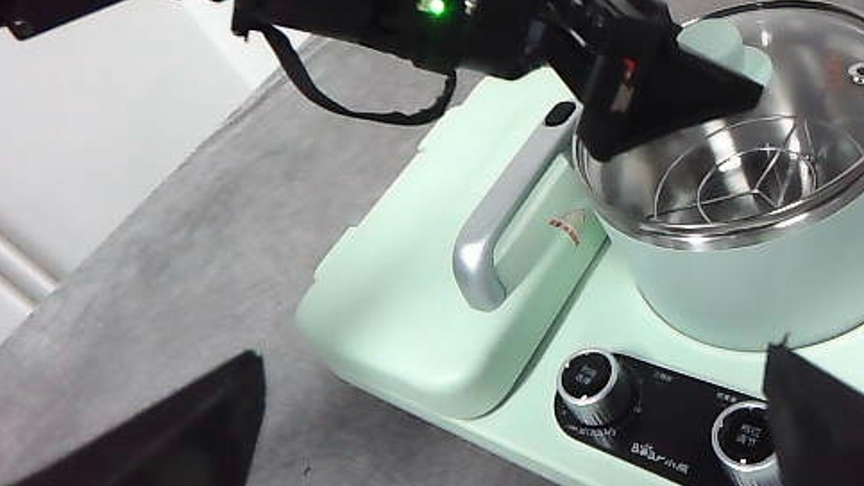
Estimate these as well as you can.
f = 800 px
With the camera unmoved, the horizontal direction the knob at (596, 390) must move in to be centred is left.
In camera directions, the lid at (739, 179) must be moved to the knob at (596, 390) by 6.7 cm to the left, 10.2 cm down and 0.7 cm forward.
